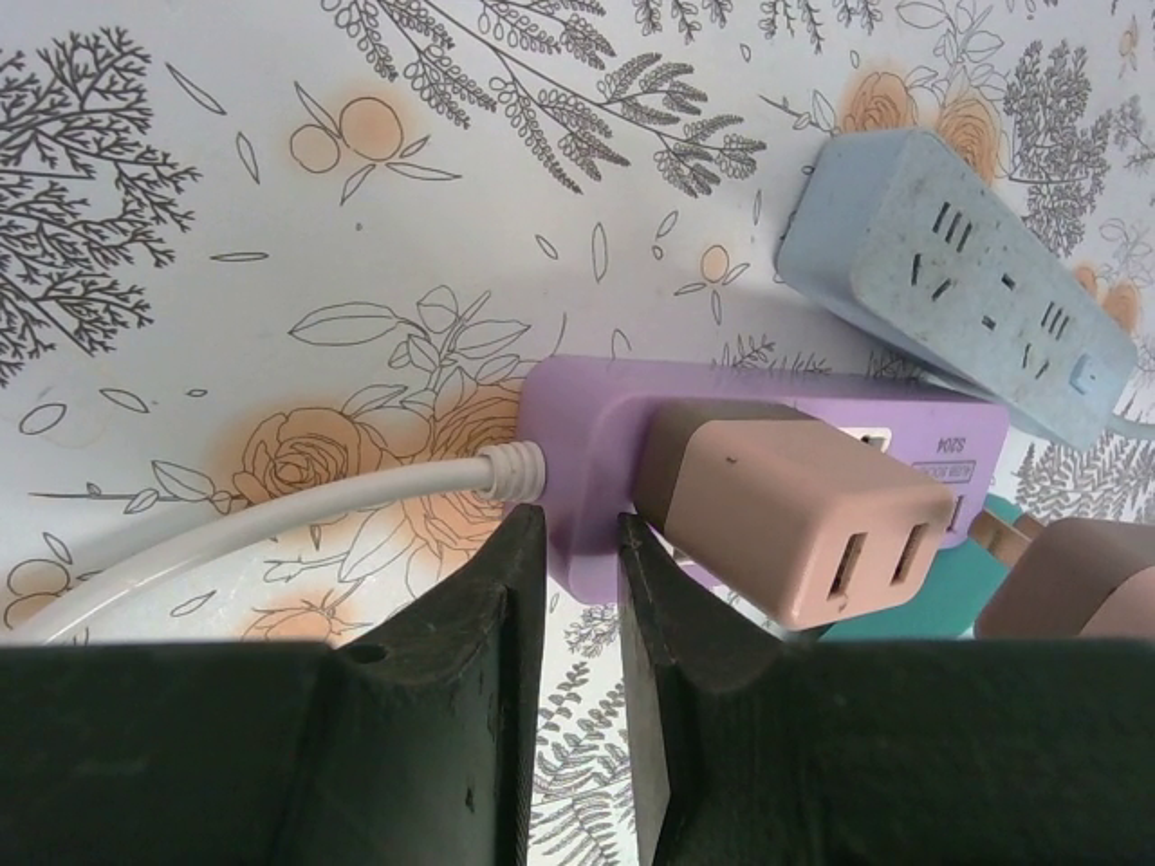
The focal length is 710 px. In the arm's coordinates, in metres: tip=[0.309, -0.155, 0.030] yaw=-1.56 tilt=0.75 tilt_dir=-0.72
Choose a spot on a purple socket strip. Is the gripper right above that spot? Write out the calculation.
Purple socket strip: pixel (587, 444)
Where the gripper would land: (576, 523)
Offset right in the image: about -0.001 m
Offset up in the image: about 0.019 m
Image right, in the arm's axes = (cos(yaw), sin(yaw)) = (cos(-1.56), sin(-1.56)) = (0.011, -1.000)
Image up, in the arm's axes = (-sin(yaw), cos(yaw)) = (1.000, 0.011)
Move = offset right * image right + offset up * image up = -0.001 * (0.011, -1.000) + 0.019 * (1.000, 0.011) = (0.019, 0.001) m
New position = tip + move = (0.309, -0.155) + (0.019, 0.001) = (0.328, -0.154) m
Distance to move = sqrt(0.019^2 + 0.001^2) = 0.019 m
Lined up (within 0.02 m)? 0.019 < 0.02, so yes
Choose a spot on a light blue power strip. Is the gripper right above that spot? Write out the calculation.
Light blue power strip: pixel (957, 269)
Where the gripper would land: (576, 523)
Offset right in the image: about 0.117 m
Offset up in the image: about 0.046 m
Image right, in the arm's axes = (cos(yaw), sin(yaw)) = (cos(-1.56), sin(-1.56)) = (0.011, -1.000)
Image up, in the arm's axes = (-sin(yaw), cos(yaw)) = (1.000, 0.011)
Move = offset right * image right + offset up * image up = 0.117 * (0.011, -1.000) + 0.046 * (1.000, 0.011) = (0.047, -0.116) m
New position = tip + move = (0.309, -0.155) + (0.047, -0.116) = (0.356, -0.271) m
Distance to move = sqrt(0.047^2 + (-0.116)^2) = 0.125 m
Lined up (within 0.02 m)? 0.125 >= 0.02, so no
